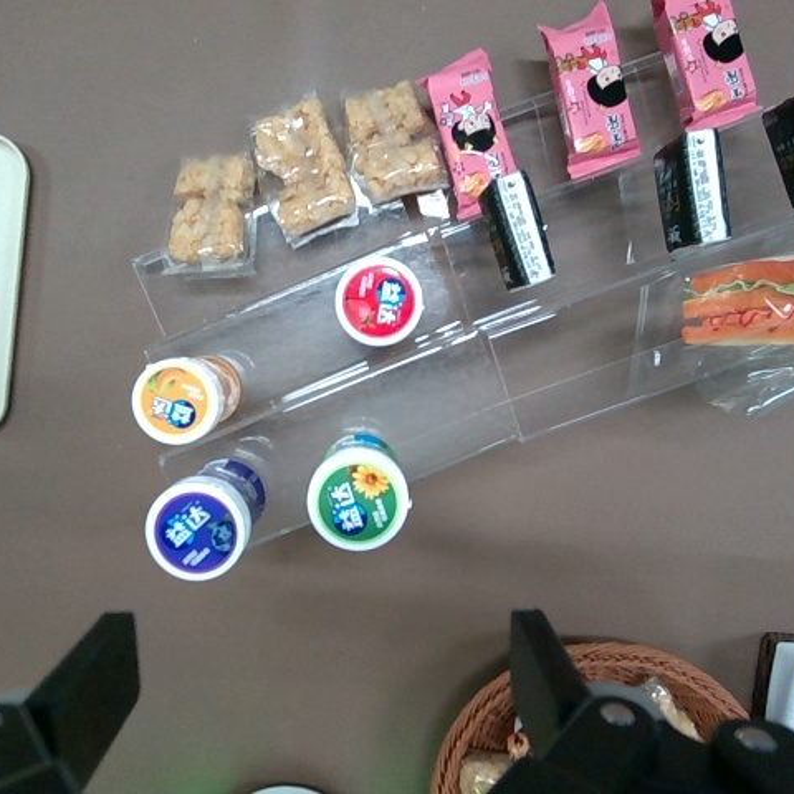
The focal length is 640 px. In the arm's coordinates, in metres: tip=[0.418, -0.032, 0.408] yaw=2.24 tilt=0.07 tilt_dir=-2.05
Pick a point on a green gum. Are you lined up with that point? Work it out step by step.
Green gum: pixel (361, 492)
Where the gripper would land: (363, 474)
Error right in the image ≈ -0.002 m
Error up in the image ≈ -0.010 m
Image right, in the arm's axes = (cos(yaw), sin(yaw)) = (cos(2.24), sin(2.24)) = (-0.620, 0.784)
Image up, in the arm's axes = (-sin(yaw), cos(yaw)) = (-0.784, -0.620)
Move = error right × image right + error up × image up = -0.002 × (-0.620, 0.784) + (-0.010) × (-0.784, -0.620) = (0.009, 0.005) m
Target = tip + move = (0.418, -0.032) + (0.009, 0.005) = (0.427, -0.027) m
Length of the move = √(0.009² + 0.005²) = 0.010 m
Lined up (within 0.02 m)? 0.010 < 0.02, so yes
